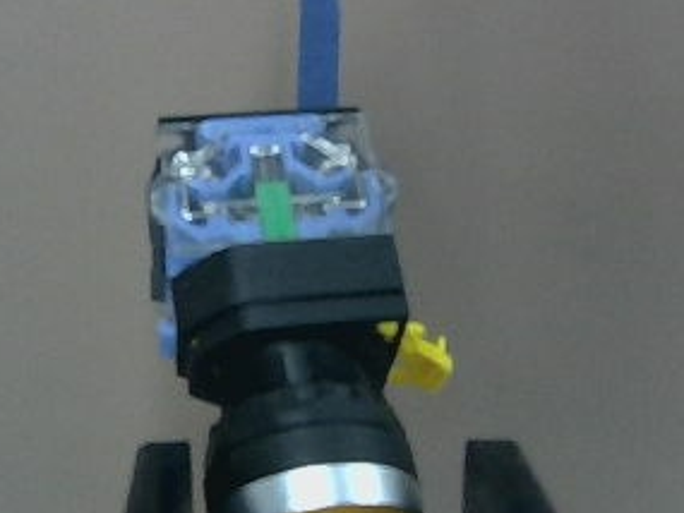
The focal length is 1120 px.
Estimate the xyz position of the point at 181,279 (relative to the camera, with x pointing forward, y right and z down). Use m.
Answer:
(0.160, -0.023, 0.003)

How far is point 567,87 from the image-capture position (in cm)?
28.3

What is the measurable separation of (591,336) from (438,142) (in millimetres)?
61

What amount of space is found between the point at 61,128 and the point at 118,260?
0.03 meters

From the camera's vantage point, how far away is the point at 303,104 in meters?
0.27

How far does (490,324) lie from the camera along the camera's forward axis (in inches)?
10.76

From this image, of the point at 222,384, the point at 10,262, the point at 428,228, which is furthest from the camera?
the point at 428,228

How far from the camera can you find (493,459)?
151 mm

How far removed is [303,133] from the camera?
169mm

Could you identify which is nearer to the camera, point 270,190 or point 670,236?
point 270,190

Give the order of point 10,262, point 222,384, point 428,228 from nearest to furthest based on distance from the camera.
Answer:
point 222,384
point 10,262
point 428,228

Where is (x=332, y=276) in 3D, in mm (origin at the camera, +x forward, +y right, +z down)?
(154, -1, 3)

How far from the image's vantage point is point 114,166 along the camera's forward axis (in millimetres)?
257

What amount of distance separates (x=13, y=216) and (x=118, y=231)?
0.95 inches

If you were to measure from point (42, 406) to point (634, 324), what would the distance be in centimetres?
14.4

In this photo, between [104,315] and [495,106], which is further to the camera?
[495,106]

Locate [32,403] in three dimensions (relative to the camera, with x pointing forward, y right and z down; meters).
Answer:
(0.245, -0.069, 0.033)

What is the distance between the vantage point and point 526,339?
275 millimetres

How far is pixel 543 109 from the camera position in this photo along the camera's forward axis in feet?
0.92

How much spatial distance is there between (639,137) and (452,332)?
0.228ft

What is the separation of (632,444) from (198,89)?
136 mm

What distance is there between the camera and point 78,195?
0.25m

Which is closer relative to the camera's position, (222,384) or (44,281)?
(222,384)
